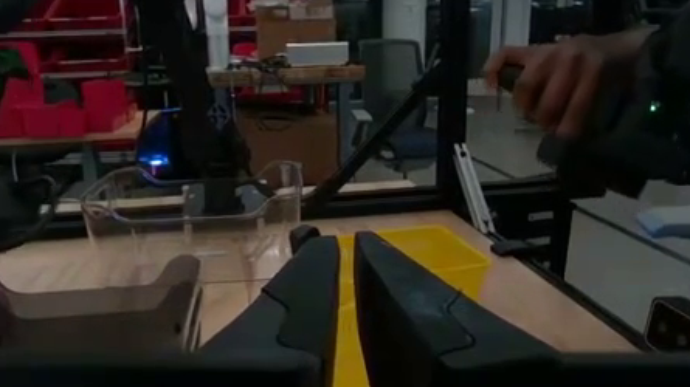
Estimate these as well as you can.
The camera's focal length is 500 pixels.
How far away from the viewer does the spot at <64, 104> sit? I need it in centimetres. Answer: 211.6 cm
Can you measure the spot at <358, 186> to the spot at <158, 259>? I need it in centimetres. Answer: 41.3 cm
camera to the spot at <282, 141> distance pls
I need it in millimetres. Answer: 2876 mm
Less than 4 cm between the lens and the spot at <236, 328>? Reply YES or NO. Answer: NO
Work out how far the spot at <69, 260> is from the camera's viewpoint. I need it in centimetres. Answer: 64.5 cm
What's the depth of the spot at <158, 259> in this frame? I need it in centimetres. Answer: 64.3 cm
